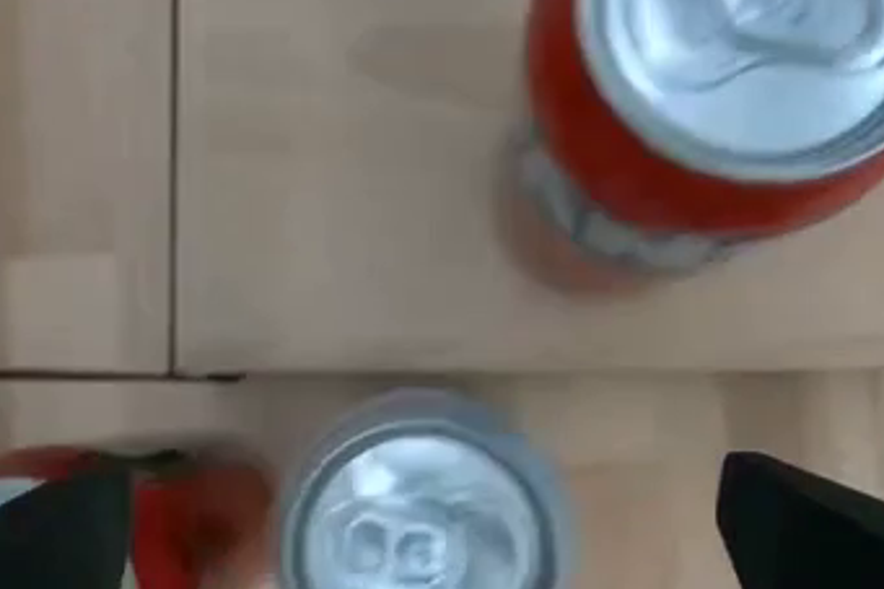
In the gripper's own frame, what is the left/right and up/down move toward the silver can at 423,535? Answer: 0.3 centimetres right, 3.7 centimetres down.
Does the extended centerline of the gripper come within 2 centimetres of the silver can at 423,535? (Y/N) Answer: N.
